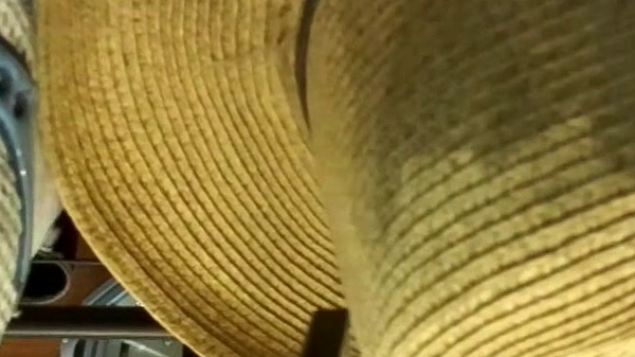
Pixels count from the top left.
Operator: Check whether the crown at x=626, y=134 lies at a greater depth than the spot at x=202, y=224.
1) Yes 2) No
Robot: 2
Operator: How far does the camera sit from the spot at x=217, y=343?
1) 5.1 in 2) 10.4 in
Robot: 2
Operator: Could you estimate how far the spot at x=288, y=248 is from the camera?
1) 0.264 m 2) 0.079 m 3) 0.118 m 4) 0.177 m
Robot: 1
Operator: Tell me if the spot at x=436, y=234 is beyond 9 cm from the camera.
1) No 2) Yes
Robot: 2
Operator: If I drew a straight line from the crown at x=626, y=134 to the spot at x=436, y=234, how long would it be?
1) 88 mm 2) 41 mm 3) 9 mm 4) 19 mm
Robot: 2
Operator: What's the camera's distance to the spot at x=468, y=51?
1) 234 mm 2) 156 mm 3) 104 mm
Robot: 2
